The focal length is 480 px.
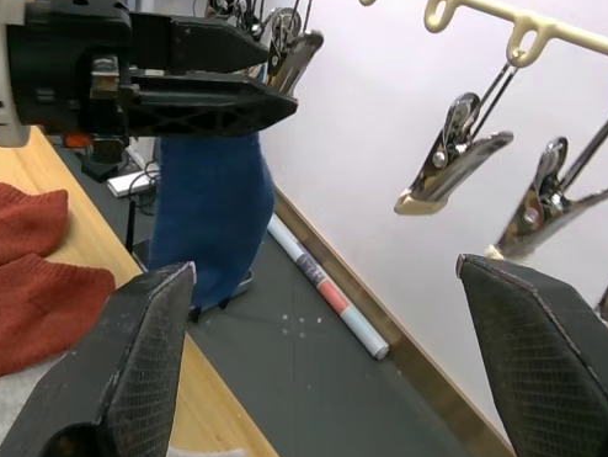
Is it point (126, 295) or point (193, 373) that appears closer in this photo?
point (126, 295)

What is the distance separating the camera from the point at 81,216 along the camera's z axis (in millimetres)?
398

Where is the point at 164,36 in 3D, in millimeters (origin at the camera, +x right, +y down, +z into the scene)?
(-67, -92, 226)

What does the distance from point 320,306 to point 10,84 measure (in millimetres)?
1126

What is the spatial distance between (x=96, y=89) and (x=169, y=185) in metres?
0.108

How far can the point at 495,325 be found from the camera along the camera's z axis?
0.091 metres

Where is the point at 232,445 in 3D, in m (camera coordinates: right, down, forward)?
(-0.045, 0.136, 0.301)

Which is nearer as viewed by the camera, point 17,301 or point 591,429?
point 591,429

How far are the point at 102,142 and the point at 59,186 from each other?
0.262 m

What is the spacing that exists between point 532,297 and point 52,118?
0.187 metres

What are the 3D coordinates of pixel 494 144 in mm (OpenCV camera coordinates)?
(86, -38, 219)

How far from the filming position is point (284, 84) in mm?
258

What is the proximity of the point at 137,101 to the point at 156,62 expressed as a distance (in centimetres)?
5.1

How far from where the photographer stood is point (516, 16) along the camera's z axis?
0.186 meters

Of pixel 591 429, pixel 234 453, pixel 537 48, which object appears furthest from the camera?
pixel 234 453

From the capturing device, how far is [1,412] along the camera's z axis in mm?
270

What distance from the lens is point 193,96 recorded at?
20.5cm

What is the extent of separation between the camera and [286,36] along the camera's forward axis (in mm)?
247

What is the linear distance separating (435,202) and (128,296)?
0.641ft

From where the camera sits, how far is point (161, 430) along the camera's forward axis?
0.266 feet

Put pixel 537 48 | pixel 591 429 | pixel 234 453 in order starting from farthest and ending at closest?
1. pixel 234 453
2. pixel 537 48
3. pixel 591 429

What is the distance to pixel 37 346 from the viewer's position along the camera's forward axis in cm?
30.6

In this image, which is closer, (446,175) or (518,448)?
(518,448)
